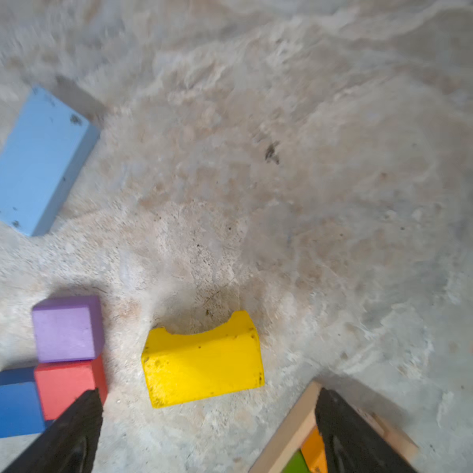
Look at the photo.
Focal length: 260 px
- Let me check the distance from the blue block at x=51, y=140 to the purple cube at x=67, y=319. I need it in centimeters. Round it. Say it as you would aloud.
- eight centimetres
- Next: overall length of the blue block at x=51, y=140. I need it in centimeters. Round it. Say it as you would aloud.
- six centimetres
- What's the biggest dimension of the yellow block at x=203, y=365 in centimeters? Round it. Say it as you would aloud.
- six centimetres
- How far away does the purple cube at x=67, y=319 sit from the point where this was shot in centimeters? Round it. Say it as you would aloud.
- fourteen centimetres
- Tell me the distance between the orange block at x=64, y=380 and the yellow block at x=203, y=365. I need it in centimeters. Round it. Say it as you would aloud.
- eight centimetres
- Is the yellow block at x=203, y=365 more than 5 centimetres wide, edge to edge?
- no
